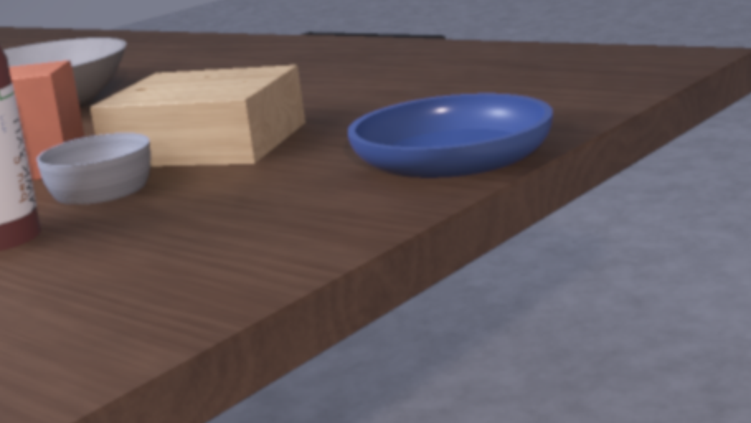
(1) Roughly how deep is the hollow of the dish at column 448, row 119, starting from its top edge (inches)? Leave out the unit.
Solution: 0.7
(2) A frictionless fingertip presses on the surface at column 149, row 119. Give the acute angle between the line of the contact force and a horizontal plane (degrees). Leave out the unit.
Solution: 0
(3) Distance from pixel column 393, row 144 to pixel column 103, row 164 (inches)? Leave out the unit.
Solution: 7.0
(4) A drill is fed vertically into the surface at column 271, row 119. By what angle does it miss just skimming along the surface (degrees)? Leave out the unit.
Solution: 0
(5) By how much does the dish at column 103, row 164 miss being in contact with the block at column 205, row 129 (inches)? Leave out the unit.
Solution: 0.5
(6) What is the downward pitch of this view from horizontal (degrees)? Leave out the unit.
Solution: 19
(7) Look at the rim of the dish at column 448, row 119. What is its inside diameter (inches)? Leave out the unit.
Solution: 4.4
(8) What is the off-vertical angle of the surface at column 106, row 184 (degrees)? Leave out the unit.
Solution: 16
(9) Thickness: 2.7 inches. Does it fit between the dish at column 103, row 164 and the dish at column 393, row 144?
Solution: yes
